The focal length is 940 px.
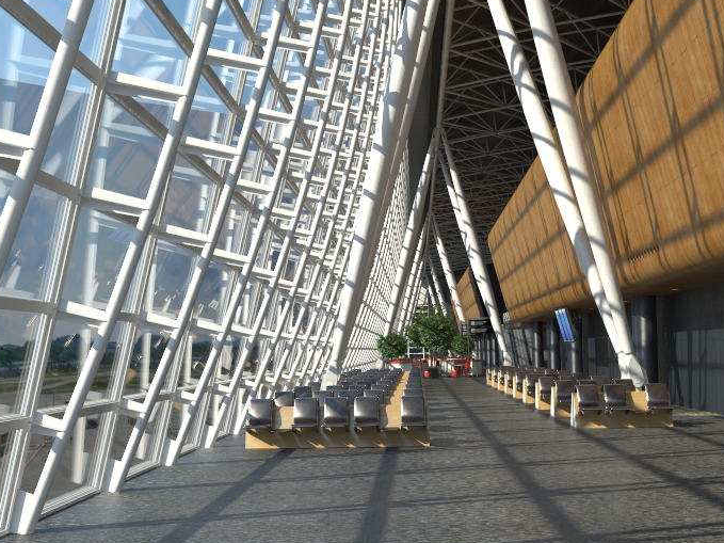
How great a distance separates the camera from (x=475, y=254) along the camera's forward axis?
55889 mm

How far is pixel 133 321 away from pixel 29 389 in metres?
2.68

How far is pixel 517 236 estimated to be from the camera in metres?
40.6

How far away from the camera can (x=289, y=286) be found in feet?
64.4

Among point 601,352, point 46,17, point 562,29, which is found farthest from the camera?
point 562,29

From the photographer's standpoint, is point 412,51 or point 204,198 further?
point 412,51

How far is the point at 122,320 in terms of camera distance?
429 inches

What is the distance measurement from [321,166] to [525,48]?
97.5 ft

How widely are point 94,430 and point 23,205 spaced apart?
5.40 m

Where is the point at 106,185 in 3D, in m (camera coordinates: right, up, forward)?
(-2.67, 0.90, 9.74)

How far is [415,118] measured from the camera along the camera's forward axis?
169ft

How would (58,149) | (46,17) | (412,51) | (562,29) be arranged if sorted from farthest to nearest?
(562,29) → (412,51) → (58,149) → (46,17)

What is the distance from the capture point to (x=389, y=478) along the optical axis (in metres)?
12.2

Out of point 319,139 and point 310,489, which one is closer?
point 310,489

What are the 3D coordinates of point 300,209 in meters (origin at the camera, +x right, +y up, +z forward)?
(-1.12, 1.10, 16.96)

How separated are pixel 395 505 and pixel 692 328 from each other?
16517mm

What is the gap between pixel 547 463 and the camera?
13.5 meters

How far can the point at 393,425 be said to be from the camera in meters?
16.4

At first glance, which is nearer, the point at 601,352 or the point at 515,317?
the point at 601,352

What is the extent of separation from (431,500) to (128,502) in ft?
11.3

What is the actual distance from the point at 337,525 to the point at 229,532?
1051 mm

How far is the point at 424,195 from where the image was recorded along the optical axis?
60781 mm

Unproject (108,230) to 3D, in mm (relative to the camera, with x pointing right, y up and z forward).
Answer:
(-2744, 440, 10069)
